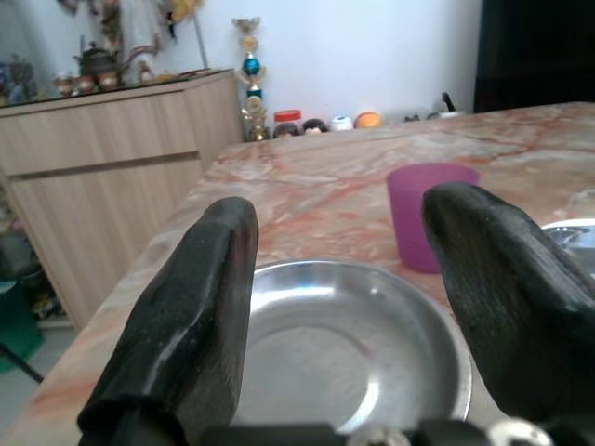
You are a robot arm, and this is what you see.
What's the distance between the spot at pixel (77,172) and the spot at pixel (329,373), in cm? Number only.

96.8

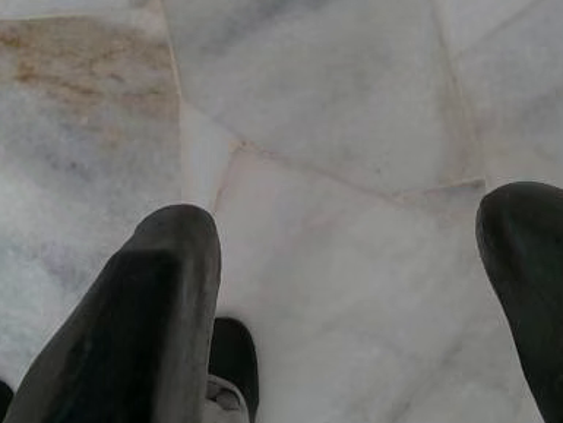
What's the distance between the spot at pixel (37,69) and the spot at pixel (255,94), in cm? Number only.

25.5

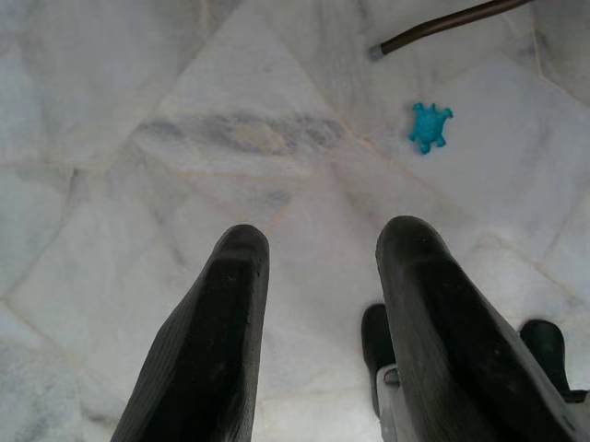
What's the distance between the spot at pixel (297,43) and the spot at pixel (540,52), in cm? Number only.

44.7

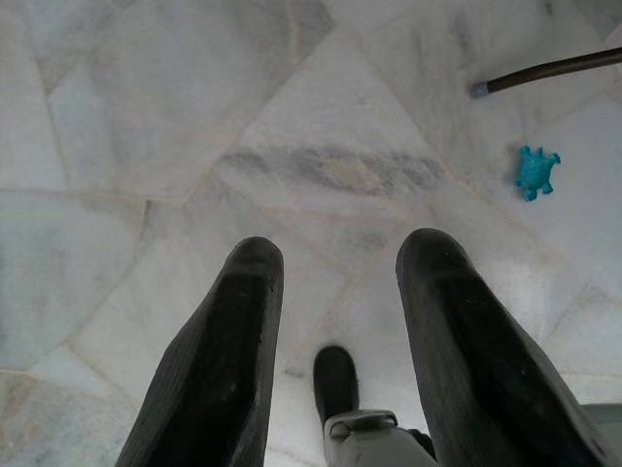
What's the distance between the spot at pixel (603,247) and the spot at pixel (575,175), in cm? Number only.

13.1

